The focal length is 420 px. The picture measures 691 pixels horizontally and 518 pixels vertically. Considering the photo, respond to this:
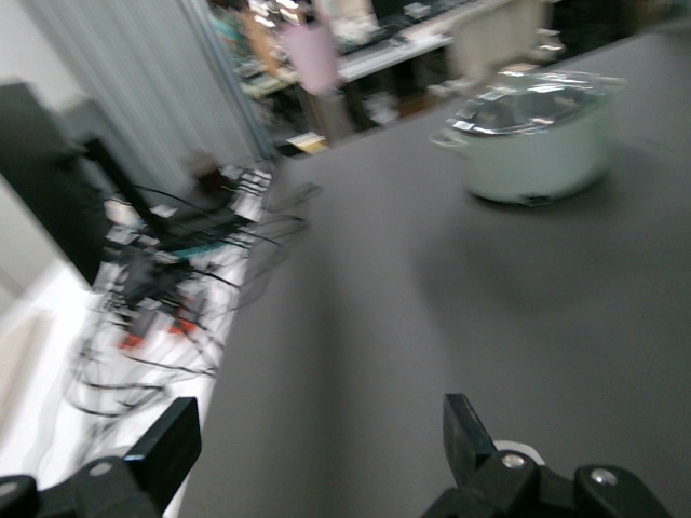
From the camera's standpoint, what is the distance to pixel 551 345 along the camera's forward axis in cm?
47.4

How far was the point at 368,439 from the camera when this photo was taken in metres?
0.460

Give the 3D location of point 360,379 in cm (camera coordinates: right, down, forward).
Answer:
(1.4, 14.7, 53.2)

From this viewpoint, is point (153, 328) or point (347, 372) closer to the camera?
point (347, 372)

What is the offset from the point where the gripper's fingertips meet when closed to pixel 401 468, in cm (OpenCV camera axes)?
(6.3, 14.7, 25.8)

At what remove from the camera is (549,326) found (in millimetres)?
496

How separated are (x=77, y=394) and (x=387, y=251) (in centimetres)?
59.3

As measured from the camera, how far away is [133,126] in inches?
92.23

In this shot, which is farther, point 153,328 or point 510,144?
point 153,328

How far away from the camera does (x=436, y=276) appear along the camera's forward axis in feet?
2.084

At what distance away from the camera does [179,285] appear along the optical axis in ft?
2.779

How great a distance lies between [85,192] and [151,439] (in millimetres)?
883

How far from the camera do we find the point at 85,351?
814 millimetres

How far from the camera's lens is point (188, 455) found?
0.464 feet

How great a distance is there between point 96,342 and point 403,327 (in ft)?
2.090

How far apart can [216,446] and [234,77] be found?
3.284ft

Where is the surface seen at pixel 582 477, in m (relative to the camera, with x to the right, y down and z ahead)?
(0.055, 0.051, 0.098)

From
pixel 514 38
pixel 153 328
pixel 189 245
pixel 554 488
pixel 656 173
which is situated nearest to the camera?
pixel 554 488

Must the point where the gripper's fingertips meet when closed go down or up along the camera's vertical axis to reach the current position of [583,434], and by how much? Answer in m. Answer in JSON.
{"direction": "down", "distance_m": 0.098}

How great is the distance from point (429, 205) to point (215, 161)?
0.644m

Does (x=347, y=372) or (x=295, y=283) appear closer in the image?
(x=347, y=372)

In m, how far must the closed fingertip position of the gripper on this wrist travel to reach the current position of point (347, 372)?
0.391

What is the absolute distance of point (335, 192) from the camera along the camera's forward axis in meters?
1.001

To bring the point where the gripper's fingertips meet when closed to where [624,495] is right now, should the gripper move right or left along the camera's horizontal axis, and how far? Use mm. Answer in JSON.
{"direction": "right", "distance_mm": 71}

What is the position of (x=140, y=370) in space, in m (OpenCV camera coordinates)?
(-0.354, 0.183, 0.708)

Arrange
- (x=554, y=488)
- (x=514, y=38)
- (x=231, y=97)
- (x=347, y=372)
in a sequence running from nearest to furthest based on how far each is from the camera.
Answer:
1. (x=554, y=488)
2. (x=347, y=372)
3. (x=231, y=97)
4. (x=514, y=38)

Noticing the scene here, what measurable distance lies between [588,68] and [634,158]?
510mm
